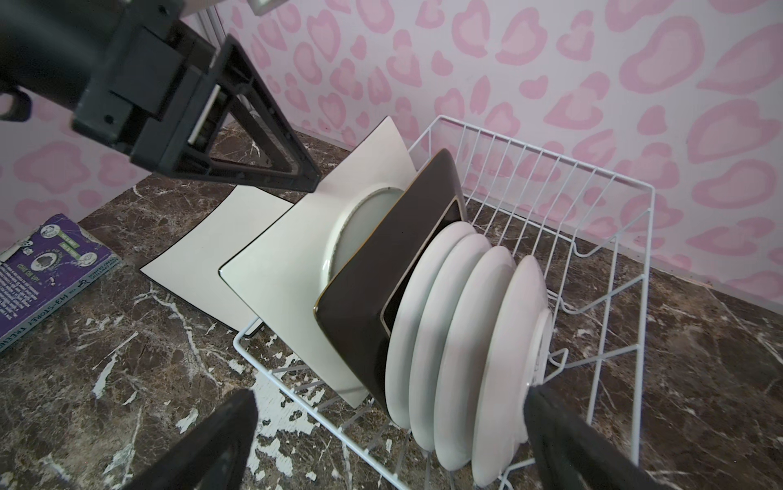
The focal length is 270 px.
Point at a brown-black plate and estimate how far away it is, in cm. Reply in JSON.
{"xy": [355, 310], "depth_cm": 18.4}
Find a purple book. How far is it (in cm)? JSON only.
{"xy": [66, 247], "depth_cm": 41.9}
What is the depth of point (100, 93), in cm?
10.9
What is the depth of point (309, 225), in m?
0.21
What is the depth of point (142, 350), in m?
0.36
